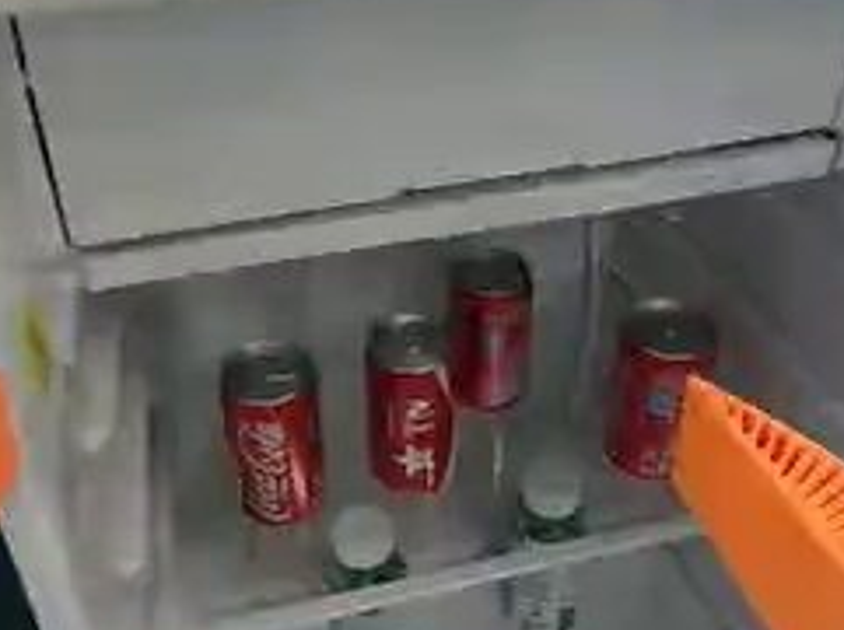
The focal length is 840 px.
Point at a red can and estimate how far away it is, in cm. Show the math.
Position in the image: (411, 407)
Endpoints: (411, 313), (411, 491)
Span in pixels = 491 − 313 = 178 px
Real span ≈ 11.3 cm
Distance = focal length × real span ÷ span in pixels = 840 × 11.3 ÷ 178 = 53.3 cm
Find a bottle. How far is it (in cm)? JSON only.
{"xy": [365, 554], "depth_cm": 53.9}
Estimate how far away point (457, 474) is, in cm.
60.3
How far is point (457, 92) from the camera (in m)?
0.32
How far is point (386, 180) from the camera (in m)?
0.33
